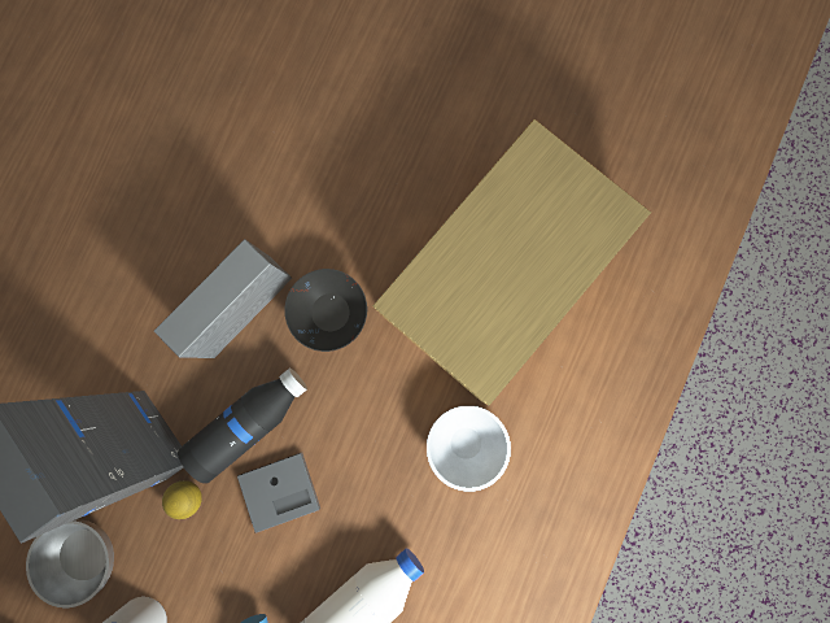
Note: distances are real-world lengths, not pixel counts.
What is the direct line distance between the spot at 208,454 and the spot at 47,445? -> 169 mm
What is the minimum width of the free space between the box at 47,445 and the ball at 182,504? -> 10 mm
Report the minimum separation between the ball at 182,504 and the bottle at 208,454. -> 15 mm
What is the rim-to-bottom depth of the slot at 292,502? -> 4 mm
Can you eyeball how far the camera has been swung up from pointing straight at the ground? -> 6°
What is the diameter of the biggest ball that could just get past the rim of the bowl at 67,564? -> 82 mm
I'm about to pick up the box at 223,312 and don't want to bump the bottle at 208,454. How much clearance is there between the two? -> 58 mm
